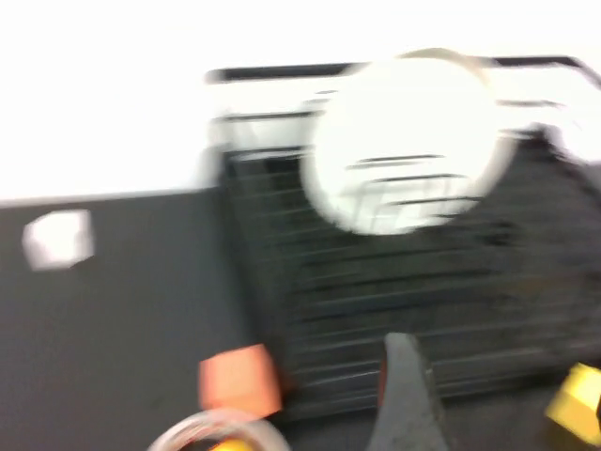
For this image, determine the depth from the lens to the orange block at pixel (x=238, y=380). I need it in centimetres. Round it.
Approximately 42 centimetres.
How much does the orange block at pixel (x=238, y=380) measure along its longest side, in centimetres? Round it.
I make the orange block at pixel (x=238, y=380) about 6 centimetres.
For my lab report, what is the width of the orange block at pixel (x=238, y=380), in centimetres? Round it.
Roughly 4 centimetres.
